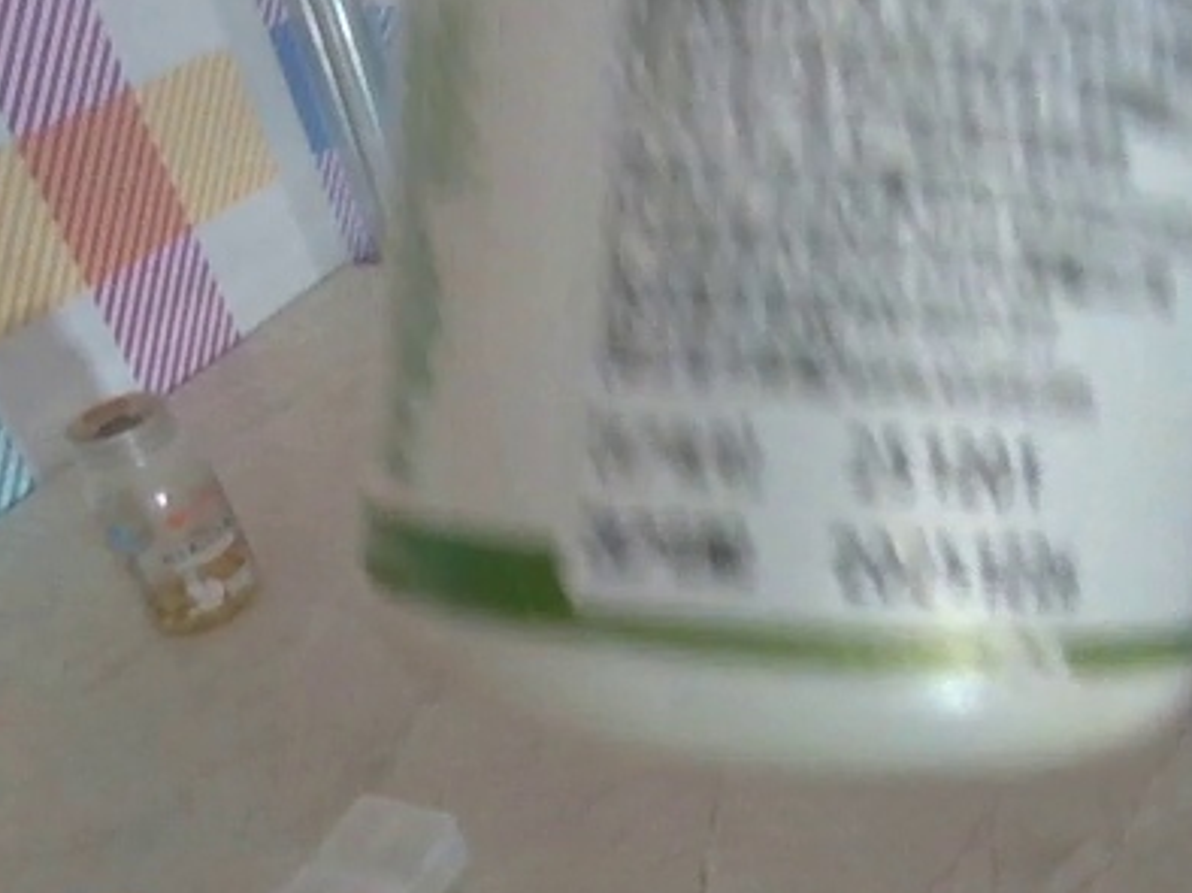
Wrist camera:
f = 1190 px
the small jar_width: 1.9 in
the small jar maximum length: 4.0 in
